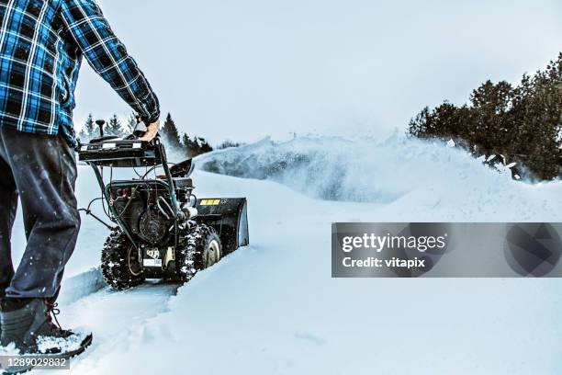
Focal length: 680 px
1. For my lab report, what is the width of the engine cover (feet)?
I'd say 0.7ft.
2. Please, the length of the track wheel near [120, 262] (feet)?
Around 1.3ft, longest side.
